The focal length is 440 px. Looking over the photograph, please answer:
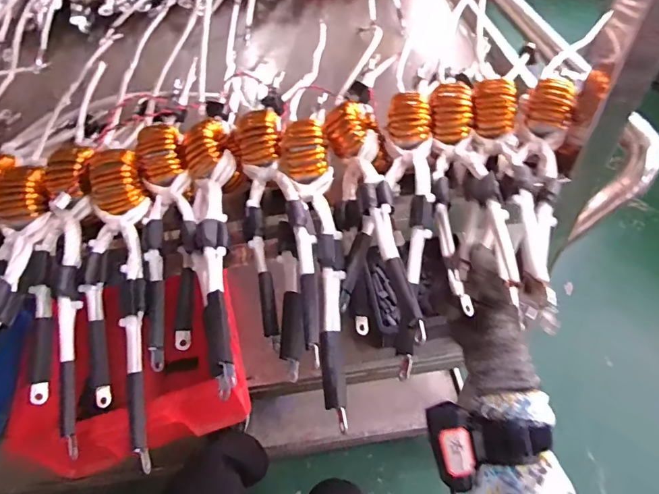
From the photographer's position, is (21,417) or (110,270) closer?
(110,270)

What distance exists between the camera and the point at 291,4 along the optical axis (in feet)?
2.749

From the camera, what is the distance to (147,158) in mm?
445

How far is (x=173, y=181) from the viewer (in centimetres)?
45.1

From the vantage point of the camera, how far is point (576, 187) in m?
0.463

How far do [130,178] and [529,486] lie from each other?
43.7 cm

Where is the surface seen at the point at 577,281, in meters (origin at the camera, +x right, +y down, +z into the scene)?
(0.794, 0.109, 1.412)

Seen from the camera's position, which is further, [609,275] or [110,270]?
[609,275]

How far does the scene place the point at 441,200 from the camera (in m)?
0.414

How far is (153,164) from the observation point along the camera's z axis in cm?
44.6

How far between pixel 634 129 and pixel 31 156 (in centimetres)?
67.5

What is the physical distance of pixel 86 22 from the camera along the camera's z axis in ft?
2.624

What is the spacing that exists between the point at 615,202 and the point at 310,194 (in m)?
0.360

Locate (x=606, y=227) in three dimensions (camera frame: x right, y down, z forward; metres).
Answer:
(0.903, -0.063, 1.441)

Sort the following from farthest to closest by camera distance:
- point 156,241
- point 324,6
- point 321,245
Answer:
point 324,6 > point 156,241 > point 321,245

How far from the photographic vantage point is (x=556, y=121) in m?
0.438

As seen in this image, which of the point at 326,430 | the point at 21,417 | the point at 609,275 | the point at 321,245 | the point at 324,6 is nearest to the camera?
the point at 321,245

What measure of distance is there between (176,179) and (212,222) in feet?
0.310

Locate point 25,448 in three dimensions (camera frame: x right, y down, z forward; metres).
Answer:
(-0.403, 0.267, 0.586)

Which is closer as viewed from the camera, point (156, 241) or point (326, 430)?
point (156, 241)

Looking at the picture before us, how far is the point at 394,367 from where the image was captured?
0.771 metres

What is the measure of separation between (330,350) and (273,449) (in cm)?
82.6

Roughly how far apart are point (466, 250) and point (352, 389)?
762mm
